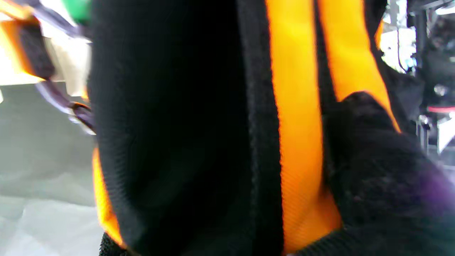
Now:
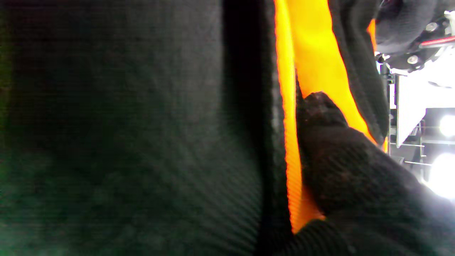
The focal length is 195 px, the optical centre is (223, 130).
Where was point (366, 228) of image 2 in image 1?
on the gripper
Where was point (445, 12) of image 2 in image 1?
out of view
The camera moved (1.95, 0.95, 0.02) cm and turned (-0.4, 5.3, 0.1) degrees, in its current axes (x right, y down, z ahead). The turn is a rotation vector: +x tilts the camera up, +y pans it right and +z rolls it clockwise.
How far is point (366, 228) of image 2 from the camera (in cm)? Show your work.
Same point in image 1: it moves with the camera, so can't triangulate
Depth: about 6.9 cm
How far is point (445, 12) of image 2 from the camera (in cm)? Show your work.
Same point in image 1: out of view, so can't triangulate
Depth: about 20.4 cm
